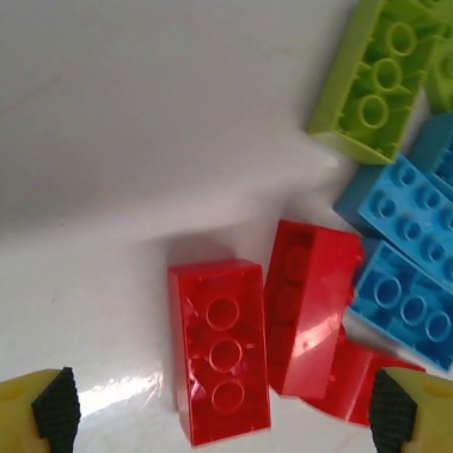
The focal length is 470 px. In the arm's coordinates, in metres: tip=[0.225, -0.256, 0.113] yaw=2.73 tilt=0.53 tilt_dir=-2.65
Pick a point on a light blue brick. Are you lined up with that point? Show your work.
Light blue brick: pixel (390, 202)
Spot straight below the gripper: (139, 300)
Gap right in the picture ≈ 0.098 m
Gap up in the picture ≈ 0.035 m
Picture right, in the arm's axes = (cos(yaw), sin(yaw)) = (cos(2.73), sin(2.73)) = (-0.916, 0.400)
Picture up, in the arm's axes = (-sin(yaw), cos(yaw)) = (-0.400, -0.916)
Move = gap right * picture right + gap up * picture up = 0.098 * (-0.916, 0.400) + 0.035 * (-0.400, -0.916) = (-0.104, 0.007) m
Goal = tip + move = (0.225, -0.256) + (-0.104, 0.007) = (0.121, -0.249) m
Distance to move = sqrt((-0.104)^2 + 0.007^2) = 0.104 m
Lined up (within 0.02 m)? 0.104 >= 0.02, so no
